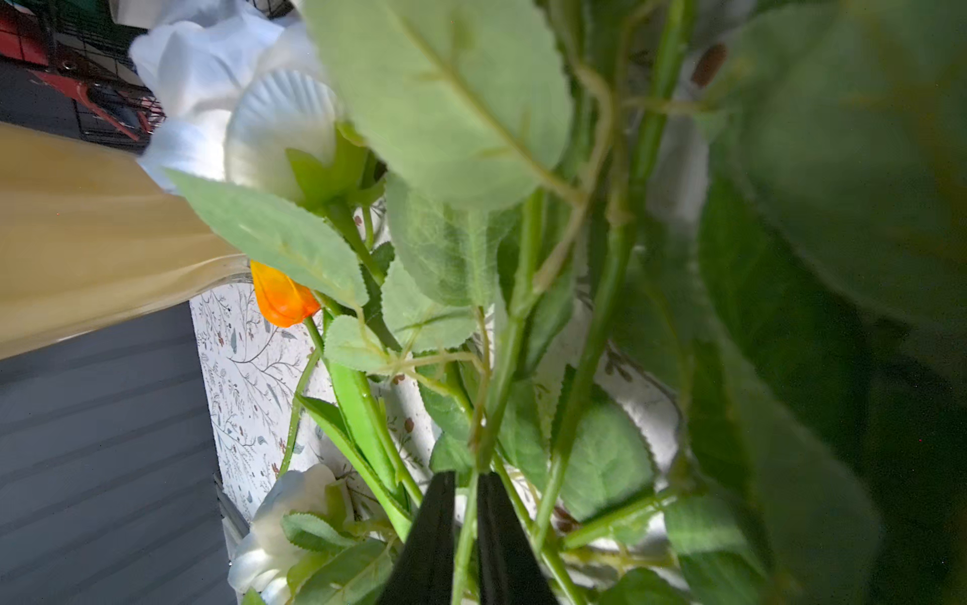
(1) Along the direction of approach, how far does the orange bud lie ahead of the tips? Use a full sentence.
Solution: Along where the gripper points, the separation between its tips and the orange bud is 8.9 centimeters.
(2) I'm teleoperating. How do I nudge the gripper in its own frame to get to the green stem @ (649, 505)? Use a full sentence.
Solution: My fingers reach the green stem @ (649, 505) once I move 5.3 centimeters to the right, 0.9 centimeters down and 0.2 centimeters forward.
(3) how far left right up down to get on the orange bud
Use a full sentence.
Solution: The alignment correction needed for the orange bud in the tool frame is 9.4 centimeters to the left and 0.8 centimeters up.
